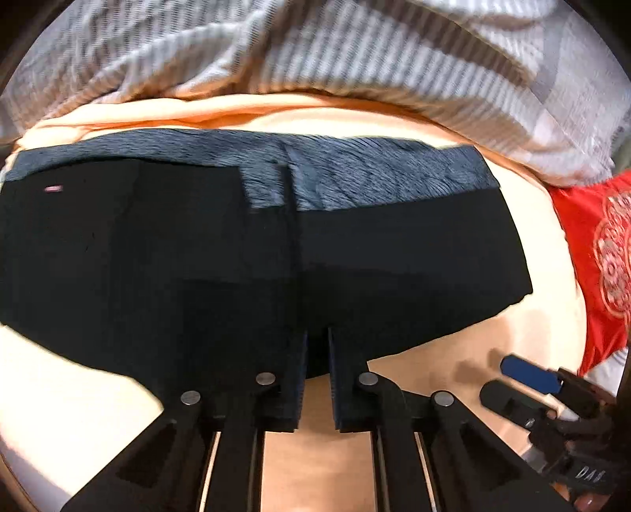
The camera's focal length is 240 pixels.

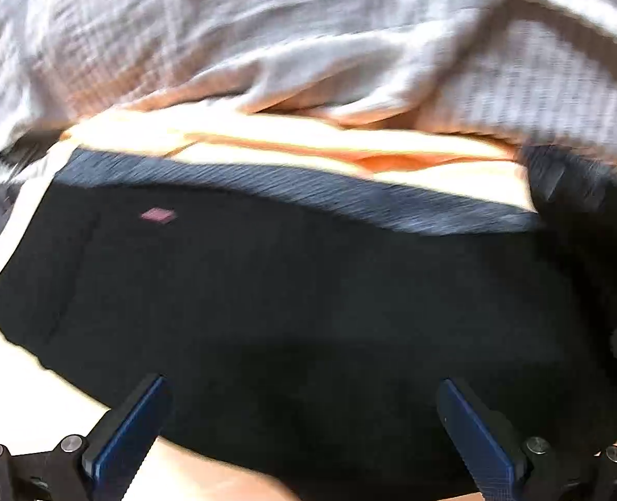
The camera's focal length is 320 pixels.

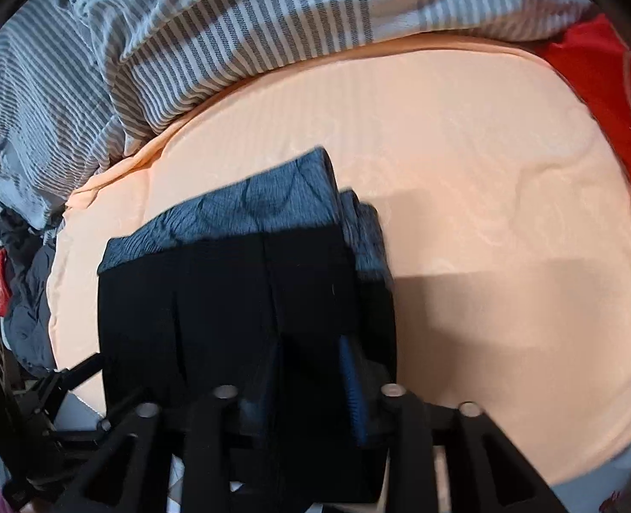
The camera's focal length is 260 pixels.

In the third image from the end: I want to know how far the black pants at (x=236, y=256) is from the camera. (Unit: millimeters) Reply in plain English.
Relative to the camera, the black pants at (x=236, y=256) sit at a depth of 141 mm.
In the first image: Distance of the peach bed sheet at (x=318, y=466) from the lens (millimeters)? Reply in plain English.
Seen from the camera, the peach bed sheet at (x=318, y=466) lies at a depth of 139 mm.
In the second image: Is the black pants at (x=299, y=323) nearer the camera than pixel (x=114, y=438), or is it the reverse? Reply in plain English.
The nearer to the camera, of the black pants at (x=299, y=323) and pixel (x=114, y=438), is pixel (x=114, y=438).
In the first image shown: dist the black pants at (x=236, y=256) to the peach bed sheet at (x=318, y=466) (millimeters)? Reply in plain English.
The black pants at (x=236, y=256) and the peach bed sheet at (x=318, y=466) sit about 166 mm from each other.
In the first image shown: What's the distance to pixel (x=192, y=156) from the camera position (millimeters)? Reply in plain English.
The distance from the camera to pixel (x=192, y=156) is 163 mm.
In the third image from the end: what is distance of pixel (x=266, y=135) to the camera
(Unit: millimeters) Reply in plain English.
The camera's distance to pixel (x=266, y=135) comes out to 185 mm.
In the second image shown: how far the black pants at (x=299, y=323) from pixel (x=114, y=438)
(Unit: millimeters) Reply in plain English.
Between the black pants at (x=299, y=323) and pixel (x=114, y=438), the distance is 154 mm.
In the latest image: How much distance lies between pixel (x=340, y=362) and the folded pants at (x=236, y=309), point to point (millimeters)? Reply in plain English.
The straight-line distance between pixel (x=340, y=362) and the folded pants at (x=236, y=309) is 61 mm.
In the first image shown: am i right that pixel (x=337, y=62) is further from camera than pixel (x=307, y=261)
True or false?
True.
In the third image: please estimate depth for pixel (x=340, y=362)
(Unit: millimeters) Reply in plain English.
The distance from the camera to pixel (x=340, y=362) is 116 mm.
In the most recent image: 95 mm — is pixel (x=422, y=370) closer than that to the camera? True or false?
False.
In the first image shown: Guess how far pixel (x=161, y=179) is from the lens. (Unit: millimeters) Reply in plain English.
In camera coordinates, pixel (x=161, y=179) has a depth of 153 mm.
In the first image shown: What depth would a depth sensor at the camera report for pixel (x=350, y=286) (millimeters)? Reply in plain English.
Pixel (x=350, y=286) has a depth from the camera of 142 mm.
